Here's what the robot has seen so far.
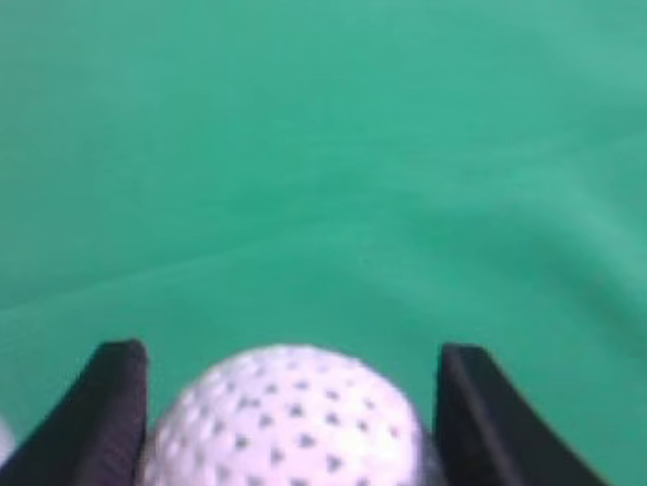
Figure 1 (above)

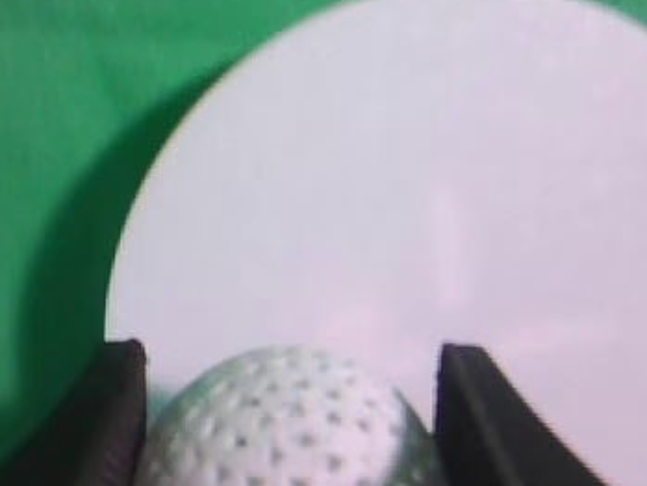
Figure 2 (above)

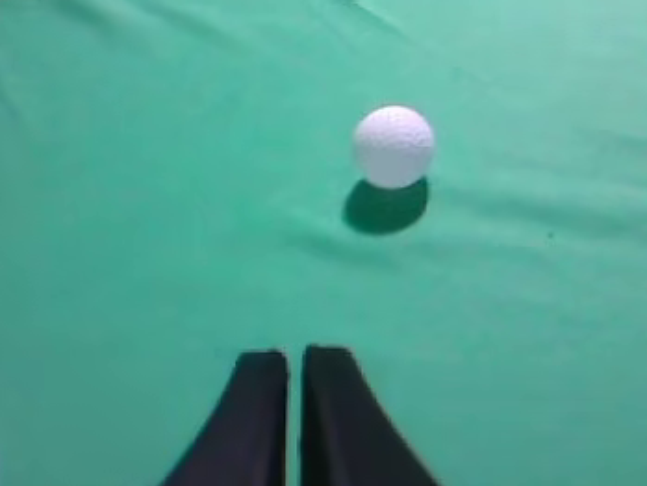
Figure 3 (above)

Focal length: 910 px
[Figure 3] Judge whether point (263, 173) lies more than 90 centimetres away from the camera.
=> no
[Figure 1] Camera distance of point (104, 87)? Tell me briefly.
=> Roughly 23.9 centimetres from the viewpoint.
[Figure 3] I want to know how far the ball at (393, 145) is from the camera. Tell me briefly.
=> Roughly 42.1 centimetres from the viewpoint.
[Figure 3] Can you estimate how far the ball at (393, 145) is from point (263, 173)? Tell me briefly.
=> Approximately 8.5 centimetres.
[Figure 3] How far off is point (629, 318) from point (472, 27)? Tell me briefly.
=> Estimated: 22.9 centimetres.
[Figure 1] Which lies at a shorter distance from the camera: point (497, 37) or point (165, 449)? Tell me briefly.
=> Going with point (165, 449).
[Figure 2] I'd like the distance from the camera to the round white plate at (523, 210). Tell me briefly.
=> Roughly 15.9 centimetres.
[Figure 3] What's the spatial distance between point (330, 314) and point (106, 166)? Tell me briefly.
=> Roughly 17.8 centimetres in a straight line.
